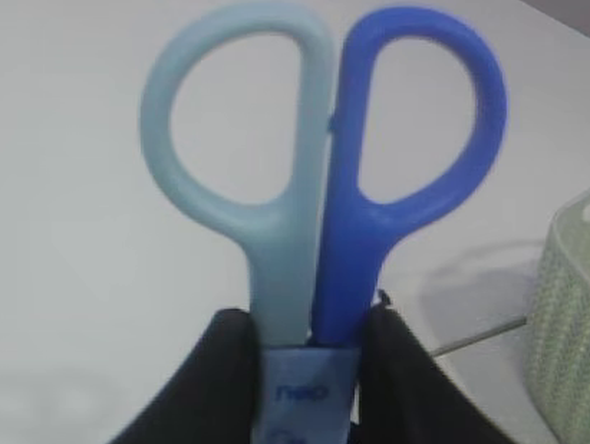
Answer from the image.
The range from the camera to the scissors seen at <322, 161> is 0.10 meters.
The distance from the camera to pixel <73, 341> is 0.34 meters.
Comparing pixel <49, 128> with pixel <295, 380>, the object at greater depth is pixel <49, 128>.
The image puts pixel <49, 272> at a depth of 0.37 meters.
